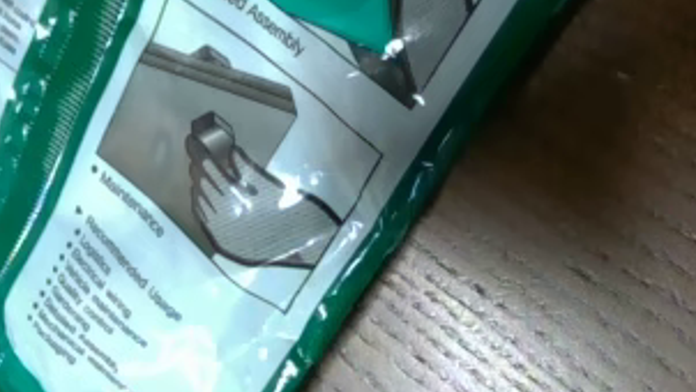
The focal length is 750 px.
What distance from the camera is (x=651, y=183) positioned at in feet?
0.36

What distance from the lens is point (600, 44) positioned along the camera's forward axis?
111 mm

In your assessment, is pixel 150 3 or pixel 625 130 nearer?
pixel 625 130

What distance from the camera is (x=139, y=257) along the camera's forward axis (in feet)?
0.49

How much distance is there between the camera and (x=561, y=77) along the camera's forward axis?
115 millimetres

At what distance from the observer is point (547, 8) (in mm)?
107

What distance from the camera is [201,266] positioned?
14.3 cm

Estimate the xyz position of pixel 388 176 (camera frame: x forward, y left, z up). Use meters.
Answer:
(0.122, -0.007, 0.003)

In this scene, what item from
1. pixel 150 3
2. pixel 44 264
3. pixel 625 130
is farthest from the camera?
pixel 44 264

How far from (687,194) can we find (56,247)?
12.4 cm

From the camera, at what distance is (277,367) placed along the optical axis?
14.2 centimetres

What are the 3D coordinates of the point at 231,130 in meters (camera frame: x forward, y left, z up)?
(0.134, 0.021, 0.012)

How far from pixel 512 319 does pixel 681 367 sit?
0.087 ft

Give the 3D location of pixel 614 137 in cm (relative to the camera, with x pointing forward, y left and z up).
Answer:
(11.3, -4.0, 0.9)

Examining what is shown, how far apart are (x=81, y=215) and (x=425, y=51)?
0.08 meters

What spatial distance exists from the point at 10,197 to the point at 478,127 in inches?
4.12

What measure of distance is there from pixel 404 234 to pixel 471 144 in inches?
0.83

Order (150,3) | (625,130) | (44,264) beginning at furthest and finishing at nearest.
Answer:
1. (44,264)
2. (150,3)
3. (625,130)

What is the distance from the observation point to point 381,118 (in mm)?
120

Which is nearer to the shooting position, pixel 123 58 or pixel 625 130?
pixel 625 130

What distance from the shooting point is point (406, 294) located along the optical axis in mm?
137

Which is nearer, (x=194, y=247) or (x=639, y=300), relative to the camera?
(x=639, y=300)
